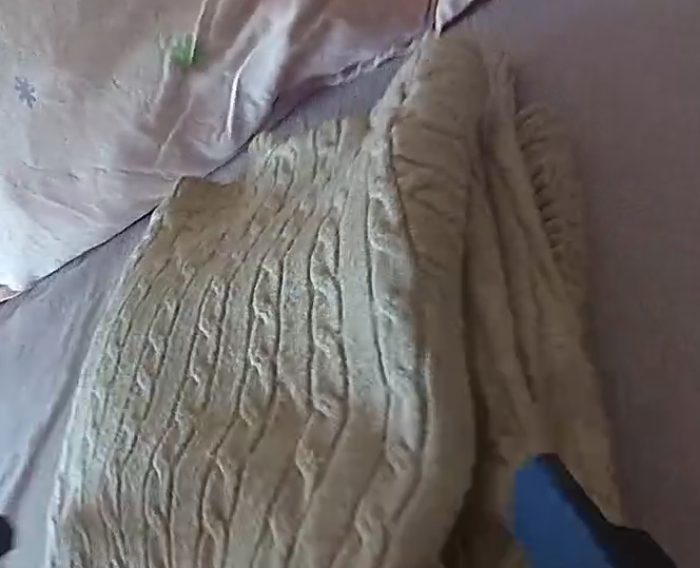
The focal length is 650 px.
Estimate how far from the lens point (x=667, y=521) is. Report lengths in centimeters.
=> The estimated depth of point (x=667, y=521) from the camera is 14.7 centimetres.
does point (x=54, y=428) sit further than 20 centimetres away from the lens
=> yes
In this image, which is closer: point (x=570, y=132) or point (x=635, y=343)?
=> Looking at point (x=570, y=132) and point (x=635, y=343), what sits nearer the lens is point (x=635, y=343).
Measure how much further back point (x=129, y=135) is relative to point (x=669, y=164). Report lengths in centimeters.
=> Point (x=129, y=135) is farther from the camera than point (x=669, y=164) by 16.7 centimetres.
What's the camera's distance to point (x=276, y=5)? Report lengths in centimeters.
=> From the viewpoint of this photo, point (x=276, y=5) is 28.5 centimetres away.
Find the real distance, not the image one, between point (x=635, y=343) and point (x=276, y=5). Report lengths in centimeters.
=> distance from point (x=635, y=343) to point (x=276, y=5) is roughly 21.7 centimetres
Let me check the distance from point (x=667, y=521) to point (x=669, y=164). Report lengths in centimeters.
=> The segment joining point (x=667, y=521) and point (x=669, y=164) has a length of 10.2 centimetres.
